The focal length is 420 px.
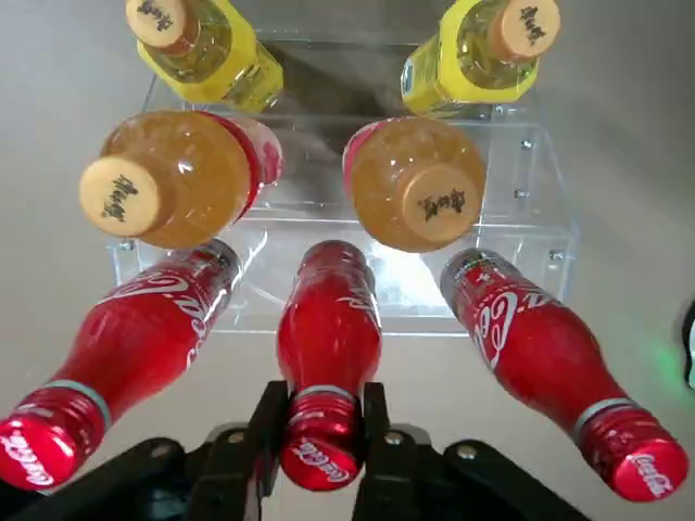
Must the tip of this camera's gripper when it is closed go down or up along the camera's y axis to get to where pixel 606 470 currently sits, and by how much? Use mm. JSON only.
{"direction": "down", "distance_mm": 18}

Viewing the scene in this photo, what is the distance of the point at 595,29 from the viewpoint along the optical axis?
0.402 meters

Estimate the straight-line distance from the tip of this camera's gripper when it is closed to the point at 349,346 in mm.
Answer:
27

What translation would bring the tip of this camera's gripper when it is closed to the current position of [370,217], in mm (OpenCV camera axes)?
(18, -73, 35)

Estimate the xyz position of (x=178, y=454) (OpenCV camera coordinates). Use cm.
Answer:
(-4.3, 4.7, 10.5)

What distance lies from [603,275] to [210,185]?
1.502 ft

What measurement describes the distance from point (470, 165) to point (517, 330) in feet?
0.264

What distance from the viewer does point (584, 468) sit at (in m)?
0.562

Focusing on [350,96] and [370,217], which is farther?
[350,96]

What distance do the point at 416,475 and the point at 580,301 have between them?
18.48 inches

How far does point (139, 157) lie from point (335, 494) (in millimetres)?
539

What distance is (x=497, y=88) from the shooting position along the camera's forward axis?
25.0 centimetres

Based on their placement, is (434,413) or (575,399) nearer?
(575,399)

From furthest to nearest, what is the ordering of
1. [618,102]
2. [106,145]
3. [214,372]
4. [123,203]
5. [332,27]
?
[214,372]
[618,102]
[332,27]
[106,145]
[123,203]

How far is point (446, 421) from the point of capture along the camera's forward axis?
0.531 metres

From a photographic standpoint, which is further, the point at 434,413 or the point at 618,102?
the point at 434,413

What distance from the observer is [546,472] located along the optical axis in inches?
22.11

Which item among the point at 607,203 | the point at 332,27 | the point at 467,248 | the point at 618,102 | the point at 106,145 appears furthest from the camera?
the point at 607,203

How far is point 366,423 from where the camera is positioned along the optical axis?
12.0 cm

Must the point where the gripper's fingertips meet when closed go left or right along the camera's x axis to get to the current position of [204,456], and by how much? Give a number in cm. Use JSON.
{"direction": "left", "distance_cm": 2.8}

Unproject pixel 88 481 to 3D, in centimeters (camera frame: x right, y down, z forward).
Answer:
(-5.7, 4.7, 9.1)

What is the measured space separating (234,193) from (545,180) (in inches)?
14.17

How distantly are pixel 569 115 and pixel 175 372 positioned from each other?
0.433 meters

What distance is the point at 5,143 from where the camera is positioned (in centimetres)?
41.9

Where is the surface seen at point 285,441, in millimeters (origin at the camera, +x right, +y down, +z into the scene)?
(-20, 55, 133)

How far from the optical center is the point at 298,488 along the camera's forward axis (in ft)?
1.829

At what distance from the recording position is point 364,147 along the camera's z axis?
0.210 m
